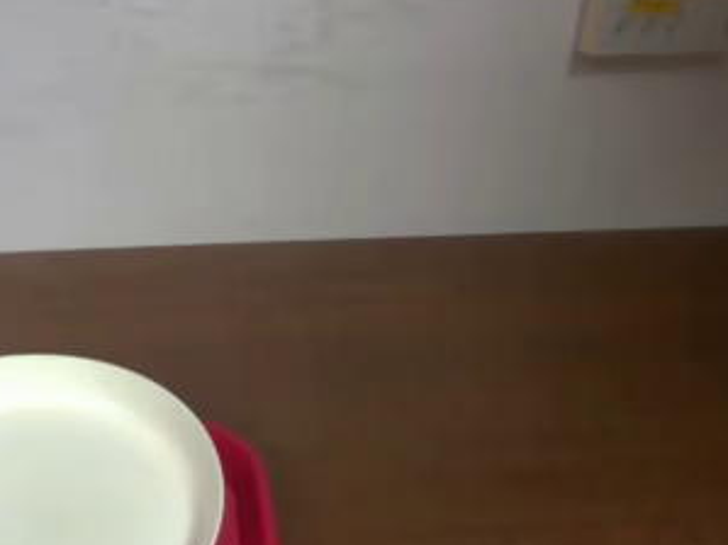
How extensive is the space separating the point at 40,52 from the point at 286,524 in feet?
1.238

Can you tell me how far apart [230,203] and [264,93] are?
8.8 cm

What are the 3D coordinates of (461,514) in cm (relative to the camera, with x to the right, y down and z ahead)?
(4.3, 11.1, 36.9)

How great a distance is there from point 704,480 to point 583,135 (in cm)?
33.6

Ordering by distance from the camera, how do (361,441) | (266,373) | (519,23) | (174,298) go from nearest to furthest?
(361,441), (266,373), (174,298), (519,23)

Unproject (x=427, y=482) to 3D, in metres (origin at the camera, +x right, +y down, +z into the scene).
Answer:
(0.029, 0.101, 0.386)

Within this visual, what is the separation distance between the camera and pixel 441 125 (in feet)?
2.098

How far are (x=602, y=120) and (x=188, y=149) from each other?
12.83 inches

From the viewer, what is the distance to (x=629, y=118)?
0.682 meters

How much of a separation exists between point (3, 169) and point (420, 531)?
1.324ft

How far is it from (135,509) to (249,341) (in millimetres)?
181

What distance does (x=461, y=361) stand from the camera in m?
0.494

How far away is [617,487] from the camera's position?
1.310 feet

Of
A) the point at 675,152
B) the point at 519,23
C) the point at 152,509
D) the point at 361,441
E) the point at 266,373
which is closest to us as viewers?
the point at 152,509

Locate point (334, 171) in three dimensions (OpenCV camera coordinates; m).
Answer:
(-0.026, -0.078, 0.630)

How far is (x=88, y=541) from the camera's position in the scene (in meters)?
0.305

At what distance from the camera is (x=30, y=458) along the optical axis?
1.111ft

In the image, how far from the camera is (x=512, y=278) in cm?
61.4

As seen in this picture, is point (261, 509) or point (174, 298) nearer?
point (261, 509)

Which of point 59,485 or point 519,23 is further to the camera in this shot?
point 519,23

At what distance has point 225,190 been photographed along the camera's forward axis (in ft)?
2.008

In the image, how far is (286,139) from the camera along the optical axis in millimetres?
608

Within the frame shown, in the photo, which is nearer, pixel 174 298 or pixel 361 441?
pixel 361 441
